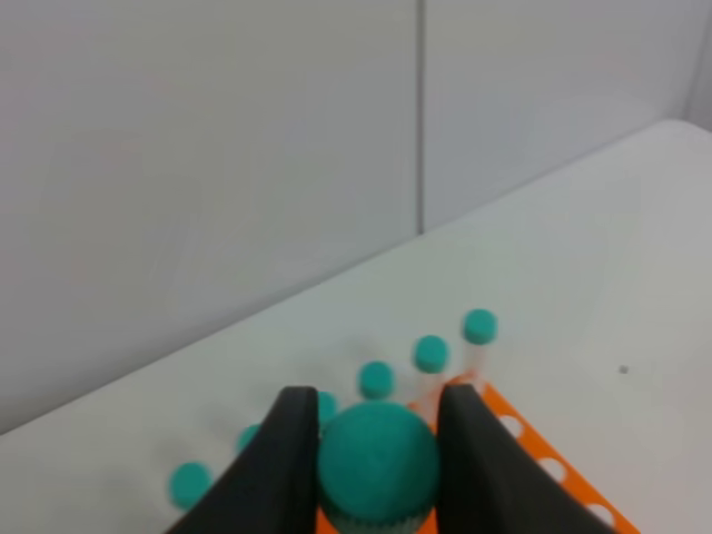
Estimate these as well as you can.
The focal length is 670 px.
est. distance pixel (248, 308) to pixel (395, 122) (m): 0.20
distance pixel (686, 517) to pixel (675, 255) (m): 0.28
pixel (248, 308) z distance from camera (m): 0.58
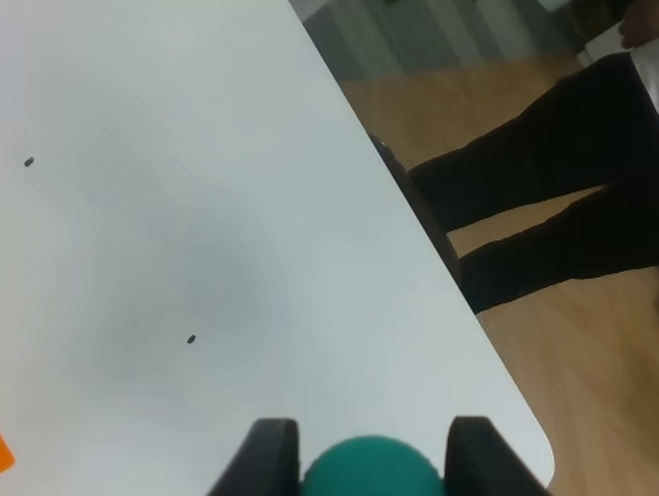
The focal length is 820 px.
est. distance pixel (646, 47) to pixel (560, 108) (m): 0.16
distance pixel (628, 252) to pixel (235, 432) (m): 1.05
pixel (258, 84) z distance from camera (m): 0.72
